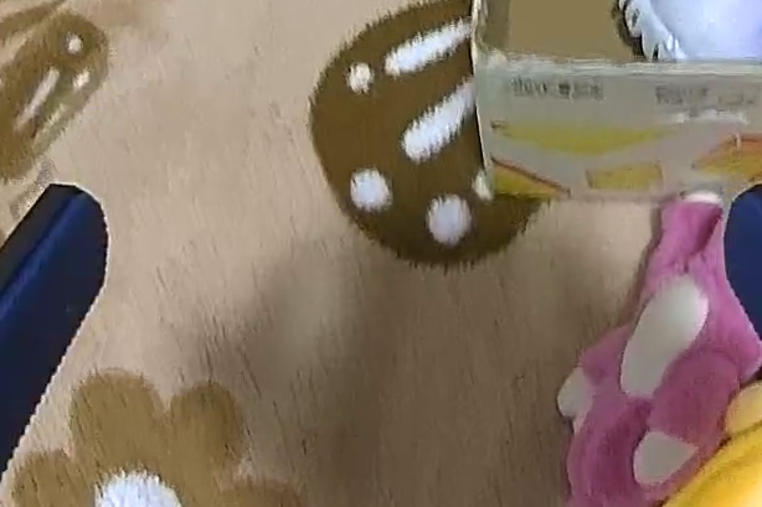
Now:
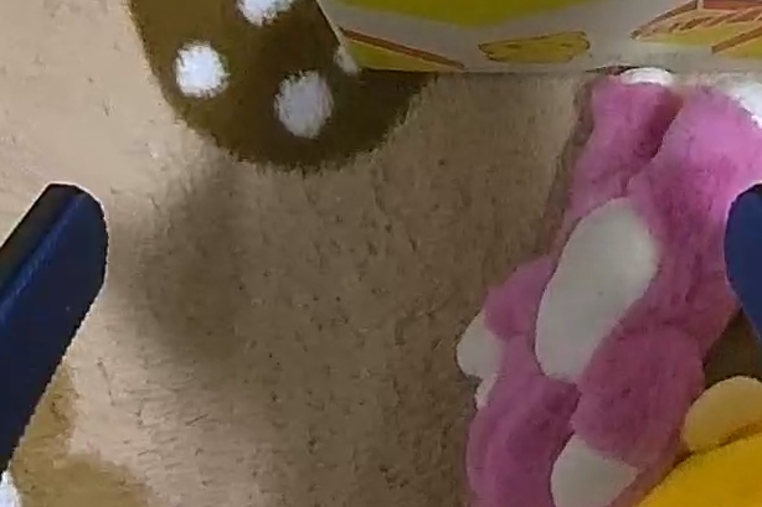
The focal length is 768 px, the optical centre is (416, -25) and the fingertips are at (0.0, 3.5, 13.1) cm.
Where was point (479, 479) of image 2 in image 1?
[577, 476]
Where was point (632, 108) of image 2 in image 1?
[691, 218]
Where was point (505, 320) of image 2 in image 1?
[596, 368]
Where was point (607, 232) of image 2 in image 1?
[673, 295]
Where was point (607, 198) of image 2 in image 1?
[673, 276]
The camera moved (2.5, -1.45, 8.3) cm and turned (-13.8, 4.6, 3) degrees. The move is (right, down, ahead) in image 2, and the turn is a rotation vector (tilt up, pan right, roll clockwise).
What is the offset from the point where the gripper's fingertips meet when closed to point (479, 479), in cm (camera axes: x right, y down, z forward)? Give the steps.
Match in image 1: (577, 476)
Lens distortion: too large to triangulate
Estimated depth ~ 14.7 cm
Right of the camera ~ 1.4 cm
Down from the camera ~ 11.5 cm
From the fingertips = (right, down, depth) - fingertips = (1.4, 11.5, 14.7) - (0.0, 3.5, 13.1) = (1.4, 8.0, 1.6) cm
Between the fingers? no
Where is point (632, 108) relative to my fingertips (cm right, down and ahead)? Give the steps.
Match in image 1: (691, 218)
Lens distortion: too large to triangulate
Estimated depth ~ 17.9 cm
Right of the camera ~ 5.2 cm
Down from the camera ~ 3.2 cm
From the fingertips = (right, down, depth) - fingertips = (5.2, 3.2, 17.9) - (0.0, 3.5, 13.1) = (5.2, -0.3, 4.8) cm
Between the fingers? no
